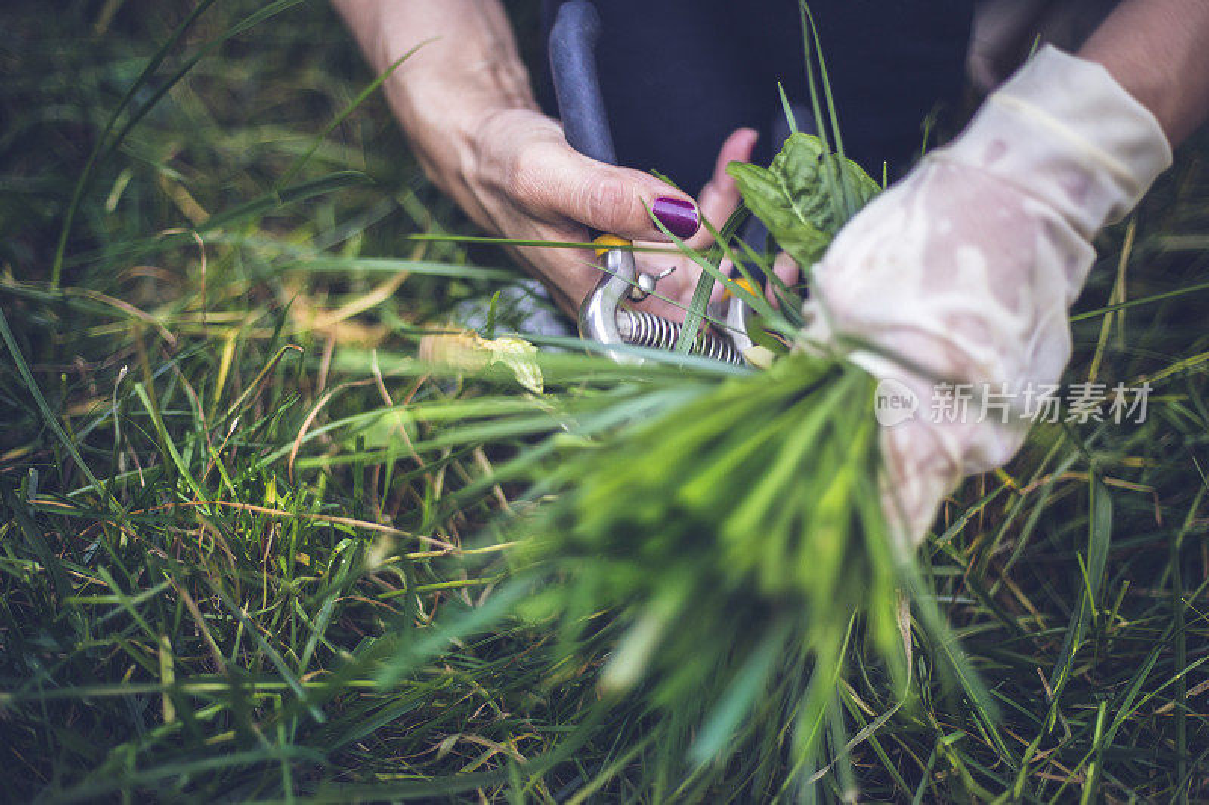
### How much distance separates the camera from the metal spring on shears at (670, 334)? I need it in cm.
31.7 centimeters from the camera.

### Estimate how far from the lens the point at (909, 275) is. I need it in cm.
23.3 centimeters.

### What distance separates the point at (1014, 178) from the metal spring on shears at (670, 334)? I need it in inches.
They're about 5.0 inches apart.

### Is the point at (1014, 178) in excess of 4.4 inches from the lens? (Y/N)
Y

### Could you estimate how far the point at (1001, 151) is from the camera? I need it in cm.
Close to 24.2 centimeters.

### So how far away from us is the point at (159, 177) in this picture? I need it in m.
0.470 meters, roughly.

